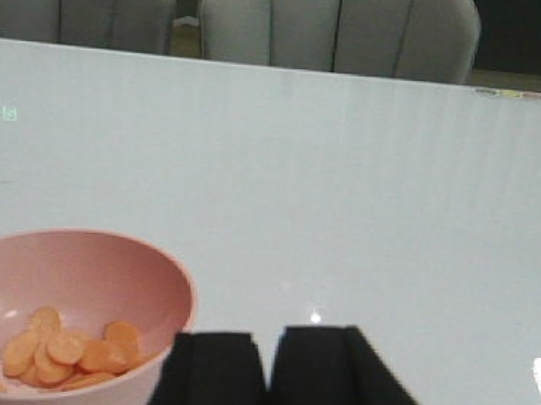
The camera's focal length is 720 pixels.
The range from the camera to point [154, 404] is 4 inches.
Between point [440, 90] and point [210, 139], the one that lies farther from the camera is point [440, 90].
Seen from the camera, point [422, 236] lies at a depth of 22 inches.
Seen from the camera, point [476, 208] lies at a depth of 24 inches.
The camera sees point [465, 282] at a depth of 20 inches.
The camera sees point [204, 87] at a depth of 32 inches.
